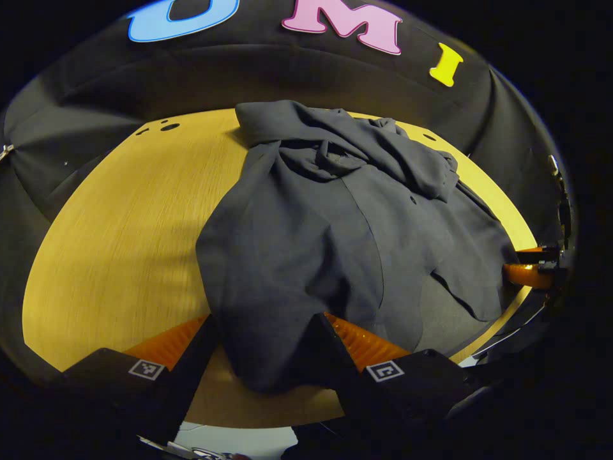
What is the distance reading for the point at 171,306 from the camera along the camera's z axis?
12.7 centimetres

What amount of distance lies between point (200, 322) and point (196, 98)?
0.653 m

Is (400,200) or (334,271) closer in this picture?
(334,271)

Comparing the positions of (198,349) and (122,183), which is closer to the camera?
(198,349)

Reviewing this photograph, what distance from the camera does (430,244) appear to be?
200 mm

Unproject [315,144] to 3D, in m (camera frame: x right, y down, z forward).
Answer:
(0.016, -0.133, 0.258)

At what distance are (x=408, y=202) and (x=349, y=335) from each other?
19.6cm

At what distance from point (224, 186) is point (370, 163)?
20.7cm

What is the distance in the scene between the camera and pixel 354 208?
220 mm

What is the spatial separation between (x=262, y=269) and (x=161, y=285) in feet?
0.299

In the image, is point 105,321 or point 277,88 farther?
point 277,88

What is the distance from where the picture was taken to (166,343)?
3.05 inches

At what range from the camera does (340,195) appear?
0.232 meters

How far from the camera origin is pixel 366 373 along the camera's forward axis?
0.065 metres

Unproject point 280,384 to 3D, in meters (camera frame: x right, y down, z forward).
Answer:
(-0.010, 0.118, 0.099)

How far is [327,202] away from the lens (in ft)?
0.722

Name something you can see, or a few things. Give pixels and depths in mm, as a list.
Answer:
- yellow wooden table (115,255): 142 mm
- dark grey buttoned shirt (320,243): 178 mm

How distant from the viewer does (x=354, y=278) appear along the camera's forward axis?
15.6 cm
